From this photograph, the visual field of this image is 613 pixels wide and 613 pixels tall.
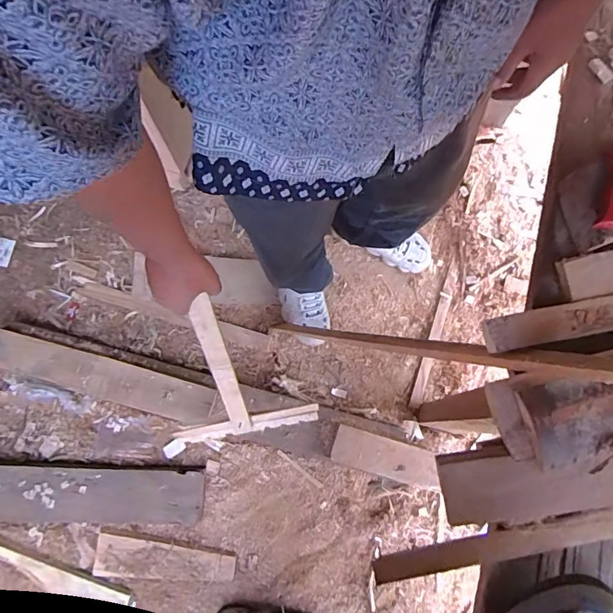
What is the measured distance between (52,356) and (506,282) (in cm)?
116.2

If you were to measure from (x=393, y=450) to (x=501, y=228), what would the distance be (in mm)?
651

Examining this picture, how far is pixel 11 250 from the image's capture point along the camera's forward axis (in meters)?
1.237

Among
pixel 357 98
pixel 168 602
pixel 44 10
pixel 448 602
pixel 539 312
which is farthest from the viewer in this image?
pixel 448 602

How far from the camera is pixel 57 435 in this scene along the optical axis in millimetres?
1156

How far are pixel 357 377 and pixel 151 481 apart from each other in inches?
22.38

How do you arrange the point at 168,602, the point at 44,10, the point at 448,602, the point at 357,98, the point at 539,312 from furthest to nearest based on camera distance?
the point at 448,602 → the point at 168,602 → the point at 539,312 → the point at 357,98 → the point at 44,10

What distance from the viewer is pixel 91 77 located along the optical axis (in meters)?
0.260

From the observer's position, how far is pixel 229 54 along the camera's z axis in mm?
348

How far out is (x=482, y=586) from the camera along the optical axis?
50.1 centimetres

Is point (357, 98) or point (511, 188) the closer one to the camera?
point (357, 98)

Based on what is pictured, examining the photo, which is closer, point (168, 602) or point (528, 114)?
point (168, 602)

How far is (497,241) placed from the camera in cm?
123.7

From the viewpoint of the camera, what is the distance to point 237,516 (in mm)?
1150

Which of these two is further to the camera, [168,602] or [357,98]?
[168,602]

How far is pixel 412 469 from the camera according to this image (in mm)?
1087

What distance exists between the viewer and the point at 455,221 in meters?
1.262

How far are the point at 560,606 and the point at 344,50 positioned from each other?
1.721 ft

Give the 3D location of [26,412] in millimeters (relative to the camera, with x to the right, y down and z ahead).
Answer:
(-724, 274, 1187)

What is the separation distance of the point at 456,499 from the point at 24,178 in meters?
0.480

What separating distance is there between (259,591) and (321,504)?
250 millimetres

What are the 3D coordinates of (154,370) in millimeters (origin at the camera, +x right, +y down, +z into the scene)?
(-375, 159, 1135)

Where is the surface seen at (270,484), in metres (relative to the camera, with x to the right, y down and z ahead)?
(-0.091, 0.454, 1.169)
